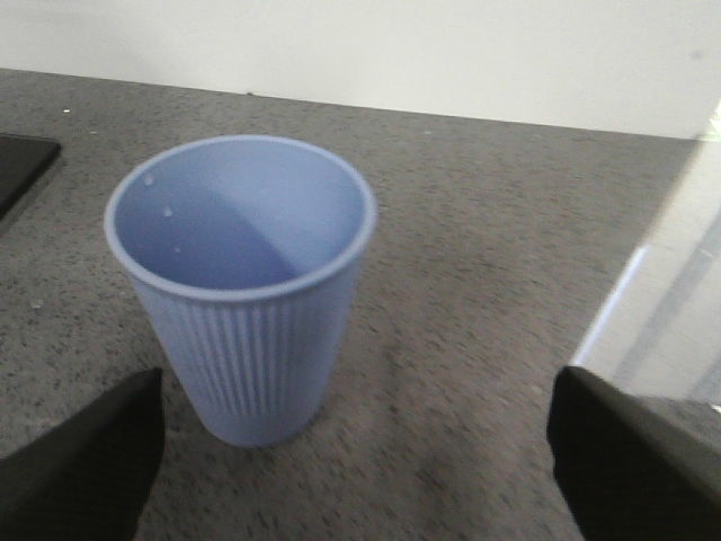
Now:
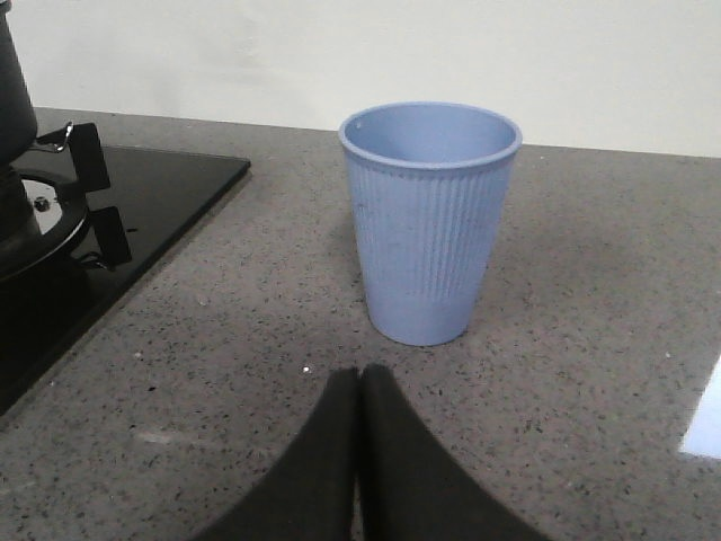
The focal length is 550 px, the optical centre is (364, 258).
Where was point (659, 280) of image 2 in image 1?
[541, 317]
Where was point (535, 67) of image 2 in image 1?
[420, 23]
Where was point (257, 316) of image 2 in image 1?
[44, 410]
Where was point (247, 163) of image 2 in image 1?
[55, 147]
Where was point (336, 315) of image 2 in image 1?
hidden
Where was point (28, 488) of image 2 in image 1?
out of view
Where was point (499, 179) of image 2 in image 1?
[335, 288]
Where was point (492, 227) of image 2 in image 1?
[335, 325]
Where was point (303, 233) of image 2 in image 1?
hidden
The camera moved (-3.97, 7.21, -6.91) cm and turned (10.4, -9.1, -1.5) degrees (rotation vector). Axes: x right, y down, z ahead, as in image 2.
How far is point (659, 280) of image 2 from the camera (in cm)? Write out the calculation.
Same point in image 1: (541, 317)
Lens distortion: small
Without the rotation = (541, 317) rotated by (-10.4, 9.1, 1.5) degrees = (650, 436)
Disparity in y = 436 − 280 = 156 px
Pixels from centre = 436 − 258 = 178 px
Depth = (focal length × move down − pixels from centre × move ahead) ÷ disparity = (550 × 7.21 − 178 × (-6.91)) ÷ 156 = (3965.5 − (-1229.98)) ÷ 156 = 5195.48 ÷ 156 = 33.3 cm
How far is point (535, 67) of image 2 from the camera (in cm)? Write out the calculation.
Same point in image 1: (420, 23)
Lens distortion: small
Without the rotation = (420, 23) rotated by (-10.4, 9.1, 1.5) degrees = (509, 131)
Disparity in y = 131 − 67 = 64 px
Pixels from centre = 131 − 258 = -127 px
Depth = (focal length × move down − pixels from centre × move ahead) ÷ disparity = (550 × 7.21 − (-127) × (-6.91)) ÷ 64 = (3965.5 − 877.57) ÷ 64 = 3087.93 ÷ 64 = 48.2 cm
